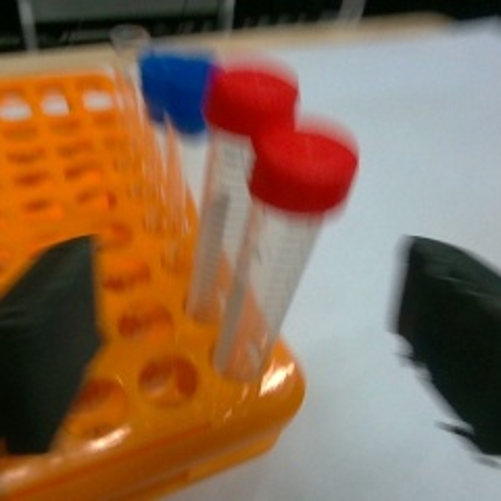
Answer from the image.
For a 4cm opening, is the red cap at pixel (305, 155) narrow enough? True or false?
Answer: True.
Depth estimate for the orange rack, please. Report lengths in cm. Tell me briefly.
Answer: The depth is 21.4cm.
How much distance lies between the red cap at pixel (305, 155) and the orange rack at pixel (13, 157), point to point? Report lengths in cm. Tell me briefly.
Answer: Straight line: 17.2cm.
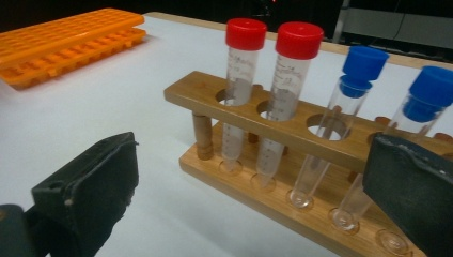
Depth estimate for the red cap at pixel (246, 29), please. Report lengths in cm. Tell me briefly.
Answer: The depth is 11.1cm.
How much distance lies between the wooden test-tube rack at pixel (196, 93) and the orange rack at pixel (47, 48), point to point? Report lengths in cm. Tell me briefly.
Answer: Straight line: 30.7cm.
